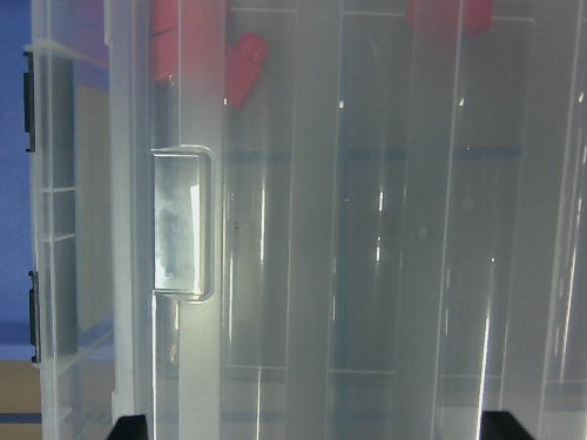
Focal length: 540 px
- Which object, pixel x=22, y=289 or pixel x=73, y=239, has more distance to the camera?
= pixel x=22, y=289
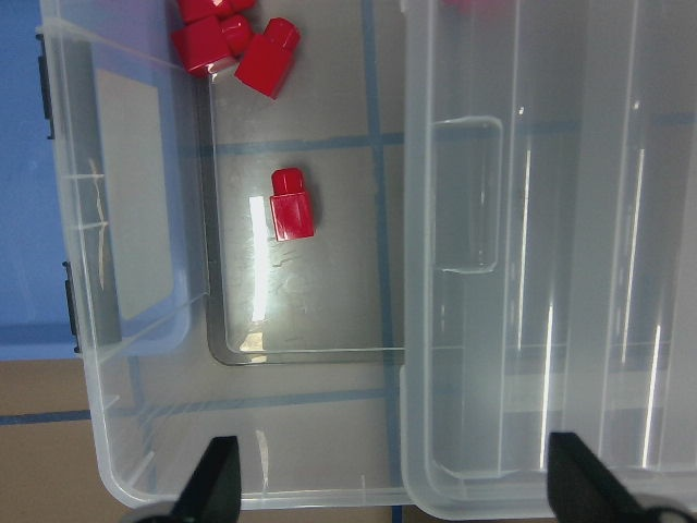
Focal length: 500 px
- Which object, pixel x=266, y=43 or pixel x=273, y=399, has more distance to the camera?
= pixel x=273, y=399
